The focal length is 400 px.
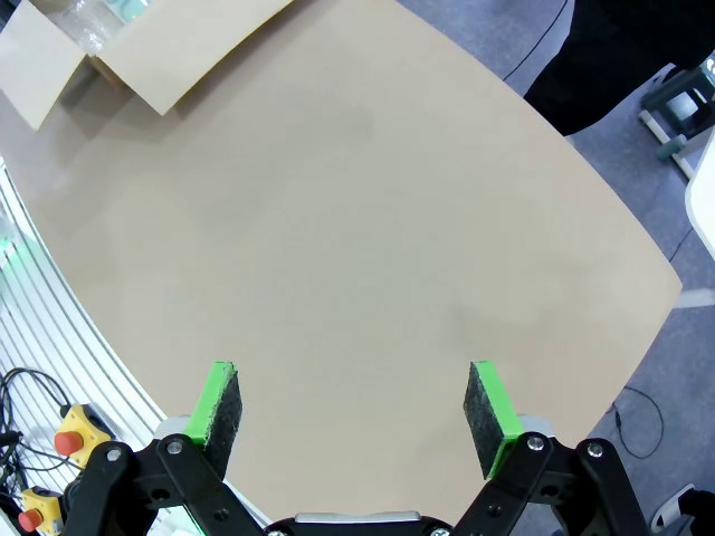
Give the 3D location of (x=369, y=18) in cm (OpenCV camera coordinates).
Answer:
(1.5, -35.6, 48.1)

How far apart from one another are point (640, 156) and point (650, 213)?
0.826 feet

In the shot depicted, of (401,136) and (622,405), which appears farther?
(622,405)

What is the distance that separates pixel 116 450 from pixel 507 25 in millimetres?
1831

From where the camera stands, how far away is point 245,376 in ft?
1.415

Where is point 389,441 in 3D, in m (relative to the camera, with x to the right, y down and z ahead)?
(0.034, 0.185, 0.426)

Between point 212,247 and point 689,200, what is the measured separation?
705 millimetres

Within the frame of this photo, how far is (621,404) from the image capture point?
4.078ft

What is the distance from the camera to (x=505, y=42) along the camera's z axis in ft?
4.497

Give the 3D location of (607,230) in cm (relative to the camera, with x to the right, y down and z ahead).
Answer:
(32.6, -5.9, 45.9)

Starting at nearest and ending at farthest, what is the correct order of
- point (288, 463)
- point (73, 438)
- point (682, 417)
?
point (288, 463) < point (73, 438) < point (682, 417)

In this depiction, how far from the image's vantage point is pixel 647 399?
124.5cm

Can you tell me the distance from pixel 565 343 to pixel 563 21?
170.2 centimetres

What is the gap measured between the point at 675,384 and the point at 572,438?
1343 millimetres

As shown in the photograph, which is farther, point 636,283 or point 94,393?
point 94,393

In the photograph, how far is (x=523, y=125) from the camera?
0.473 metres

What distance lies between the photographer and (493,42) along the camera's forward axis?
1.369m

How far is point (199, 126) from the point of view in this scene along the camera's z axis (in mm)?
459

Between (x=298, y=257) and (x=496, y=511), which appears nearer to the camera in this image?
(x=496, y=511)

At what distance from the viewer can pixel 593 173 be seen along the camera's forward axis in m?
0.466

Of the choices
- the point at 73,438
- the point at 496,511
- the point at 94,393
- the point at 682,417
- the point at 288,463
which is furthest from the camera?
the point at 682,417

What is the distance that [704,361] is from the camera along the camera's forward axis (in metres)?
1.264

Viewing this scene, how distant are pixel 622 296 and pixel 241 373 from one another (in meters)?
0.484
